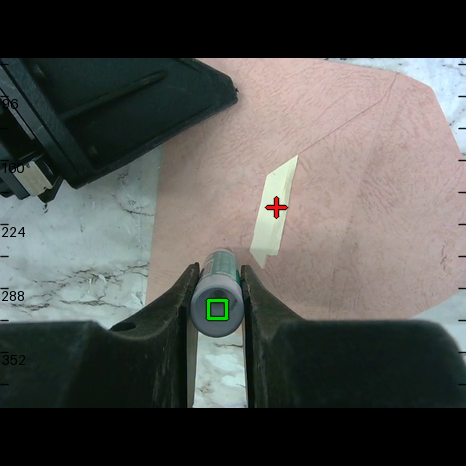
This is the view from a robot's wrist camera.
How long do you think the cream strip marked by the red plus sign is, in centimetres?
6.1cm
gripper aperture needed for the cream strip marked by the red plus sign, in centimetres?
1.6cm
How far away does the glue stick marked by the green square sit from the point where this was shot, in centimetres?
10.2cm
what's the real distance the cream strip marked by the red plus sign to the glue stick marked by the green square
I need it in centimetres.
7.9cm
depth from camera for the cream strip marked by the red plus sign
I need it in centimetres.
16.2cm
